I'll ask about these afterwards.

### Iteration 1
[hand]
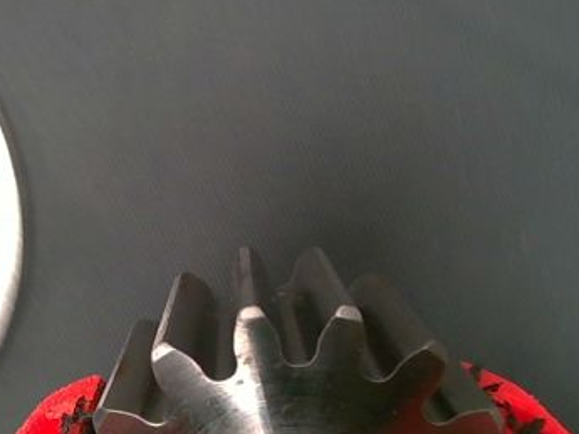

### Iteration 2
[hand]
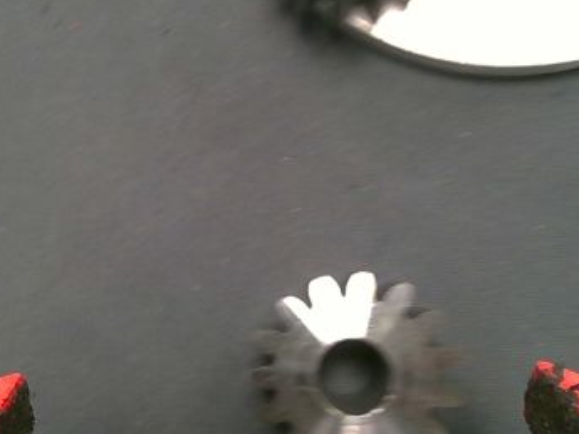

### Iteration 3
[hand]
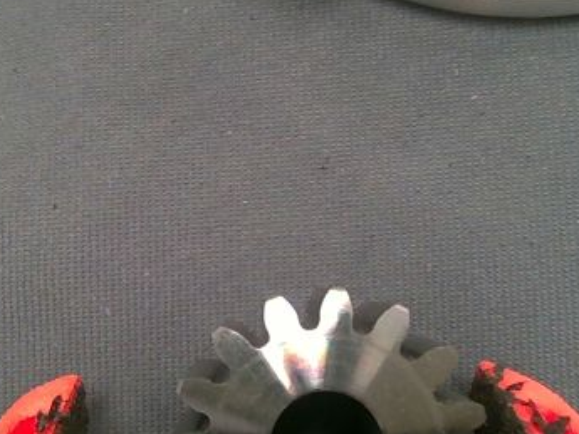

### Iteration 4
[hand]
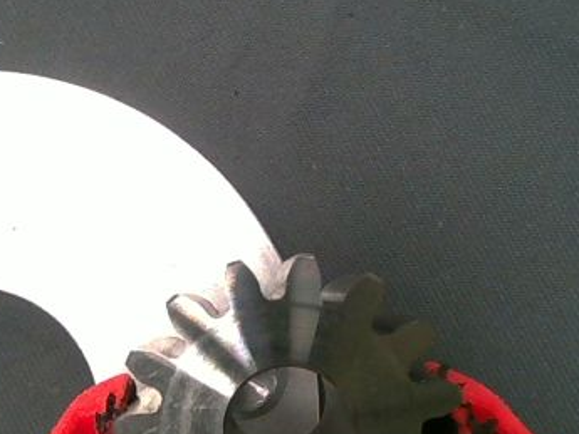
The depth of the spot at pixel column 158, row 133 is 12.8 centimetres.
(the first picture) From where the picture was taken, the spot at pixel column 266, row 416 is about 6.9 centimetres away.
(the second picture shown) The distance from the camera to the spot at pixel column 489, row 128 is 15.5 centimetres.
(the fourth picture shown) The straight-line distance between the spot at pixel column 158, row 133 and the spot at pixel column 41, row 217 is 2.9 centimetres.
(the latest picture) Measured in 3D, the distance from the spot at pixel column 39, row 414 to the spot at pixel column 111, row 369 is 2.0 centimetres.
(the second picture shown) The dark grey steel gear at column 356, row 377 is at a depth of 13.8 centimetres.
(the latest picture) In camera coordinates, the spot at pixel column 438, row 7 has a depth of 14.6 centimetres.
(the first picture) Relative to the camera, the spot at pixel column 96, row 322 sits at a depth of 15.8 centimetres.
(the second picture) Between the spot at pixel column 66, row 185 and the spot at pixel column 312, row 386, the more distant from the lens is the spot at pixel column 66, row 185.
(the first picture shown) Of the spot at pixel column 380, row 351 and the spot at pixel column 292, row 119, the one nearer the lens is the spot at pixel column 380, row 351.
